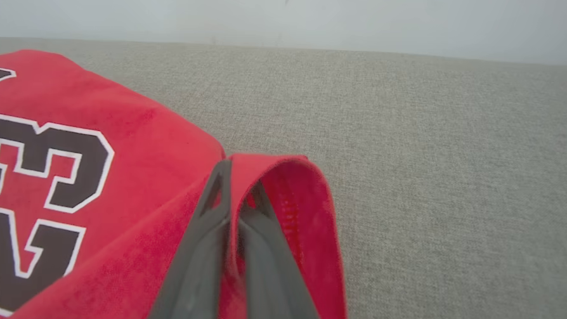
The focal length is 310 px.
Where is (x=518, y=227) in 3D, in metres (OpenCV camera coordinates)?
(0.114, 0.033, 0.161)

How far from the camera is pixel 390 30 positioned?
1.418 ft

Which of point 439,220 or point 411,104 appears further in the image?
point 411,104

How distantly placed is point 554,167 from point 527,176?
0.020 m

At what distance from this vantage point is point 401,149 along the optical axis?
0.199 meters

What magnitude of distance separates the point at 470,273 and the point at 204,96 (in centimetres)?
20.9

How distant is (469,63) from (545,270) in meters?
0.192

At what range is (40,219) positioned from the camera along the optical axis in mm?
146

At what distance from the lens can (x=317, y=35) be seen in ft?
1.490

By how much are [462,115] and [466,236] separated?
0.100 metres

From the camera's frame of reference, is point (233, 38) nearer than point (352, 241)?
No

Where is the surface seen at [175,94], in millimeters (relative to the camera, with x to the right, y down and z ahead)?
(-91, -55, 256)

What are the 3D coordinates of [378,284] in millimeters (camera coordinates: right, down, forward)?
(42, 55, 142)

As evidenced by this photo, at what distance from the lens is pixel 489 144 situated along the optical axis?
0.662ft

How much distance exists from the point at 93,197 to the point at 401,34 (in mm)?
424

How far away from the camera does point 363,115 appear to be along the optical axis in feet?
0.738

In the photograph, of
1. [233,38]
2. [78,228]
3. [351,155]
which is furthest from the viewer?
[233,38]

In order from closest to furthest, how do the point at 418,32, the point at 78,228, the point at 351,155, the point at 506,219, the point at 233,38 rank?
the point at 78,228 < the point at 506,219 < the point at 351,155 < the point at 418,32 < the point at 233,38

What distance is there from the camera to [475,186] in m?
0.179

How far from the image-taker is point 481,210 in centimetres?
16.8

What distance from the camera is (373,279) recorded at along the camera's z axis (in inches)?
5.62

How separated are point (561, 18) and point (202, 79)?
424mm
